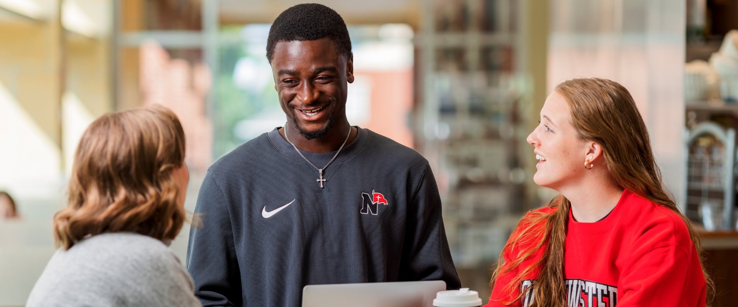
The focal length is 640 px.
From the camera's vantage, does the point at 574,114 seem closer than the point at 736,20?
Yes

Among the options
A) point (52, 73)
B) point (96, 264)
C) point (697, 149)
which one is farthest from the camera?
point (52, 73)

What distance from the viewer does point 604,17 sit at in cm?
566

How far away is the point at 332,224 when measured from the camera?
1681 millimetres

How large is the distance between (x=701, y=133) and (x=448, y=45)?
9.63 ft

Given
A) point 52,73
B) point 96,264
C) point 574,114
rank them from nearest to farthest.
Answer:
point 96,264 < point 574,114 < point 52,73

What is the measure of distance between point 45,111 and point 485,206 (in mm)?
4621

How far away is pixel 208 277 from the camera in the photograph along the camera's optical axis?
1624 mm

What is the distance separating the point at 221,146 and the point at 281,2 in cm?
170

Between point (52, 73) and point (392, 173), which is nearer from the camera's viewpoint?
point (392, 173)

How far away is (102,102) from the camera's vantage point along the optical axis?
691 cm

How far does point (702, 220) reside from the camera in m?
4.58

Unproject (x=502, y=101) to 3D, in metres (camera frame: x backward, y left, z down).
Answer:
(-6.83, -1.42, -0.56)

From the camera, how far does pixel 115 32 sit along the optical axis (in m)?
6.90

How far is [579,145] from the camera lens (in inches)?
64.2

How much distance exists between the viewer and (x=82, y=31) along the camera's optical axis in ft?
22.4

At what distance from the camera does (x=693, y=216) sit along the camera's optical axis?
4.80m

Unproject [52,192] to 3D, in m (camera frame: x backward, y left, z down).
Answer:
(-6.28, 3.11, 0.38)

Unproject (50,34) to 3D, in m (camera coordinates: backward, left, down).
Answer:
(-6.51, 3.25, -1.22)

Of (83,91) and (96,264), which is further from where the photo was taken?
(83,91)

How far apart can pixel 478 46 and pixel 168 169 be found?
6.04 meters

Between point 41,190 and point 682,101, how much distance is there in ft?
19.0

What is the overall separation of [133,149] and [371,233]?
0.70 meters
